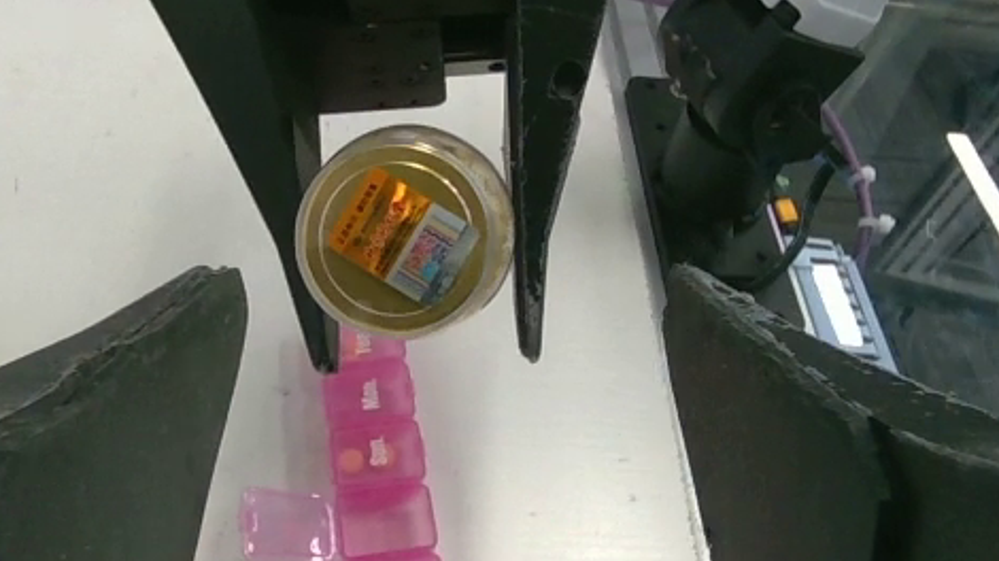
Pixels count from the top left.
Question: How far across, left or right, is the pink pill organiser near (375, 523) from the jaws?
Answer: 30 mm left or so.

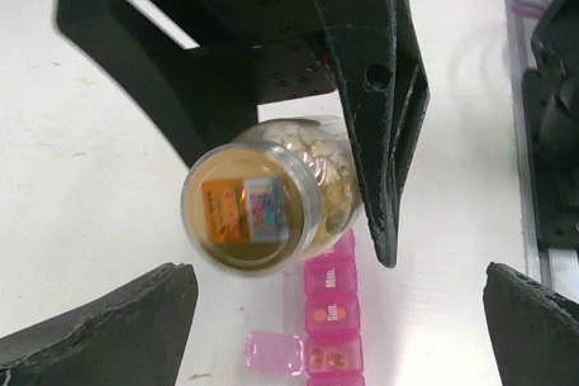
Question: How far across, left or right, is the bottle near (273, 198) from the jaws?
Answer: 18 mm left or so.

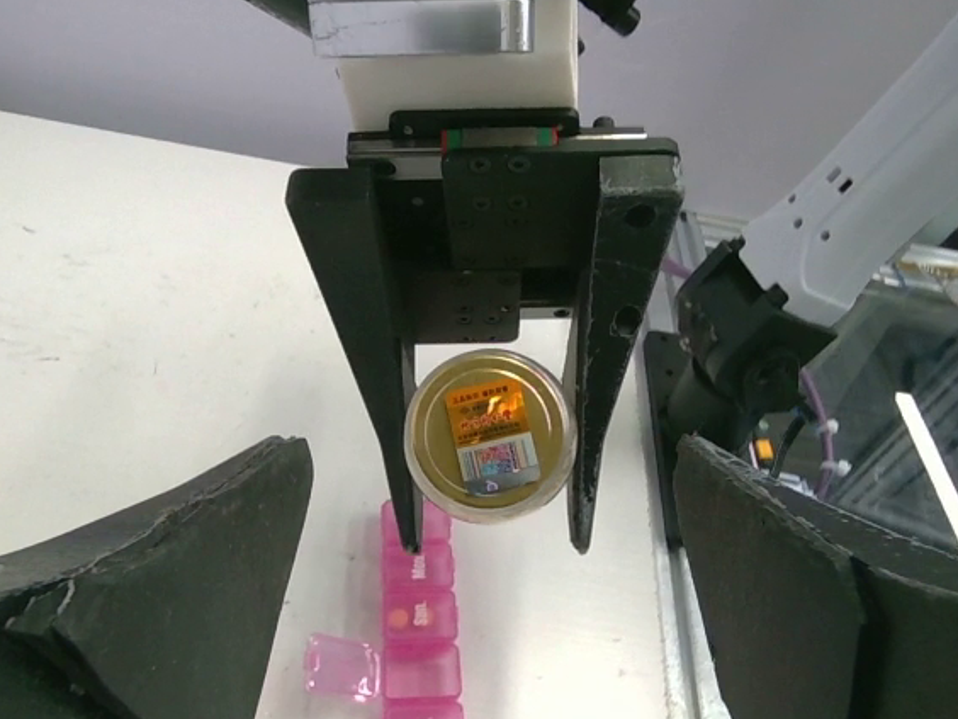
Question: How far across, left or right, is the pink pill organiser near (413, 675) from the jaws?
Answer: 37 mm left or so.

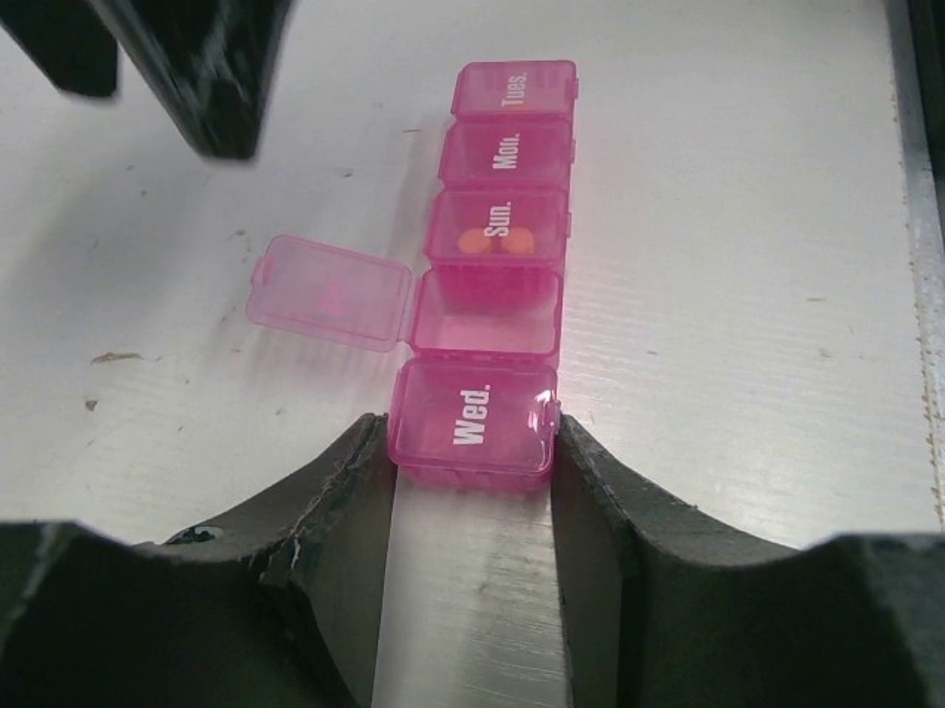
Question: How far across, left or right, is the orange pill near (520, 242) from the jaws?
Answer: 12 mm right or so.

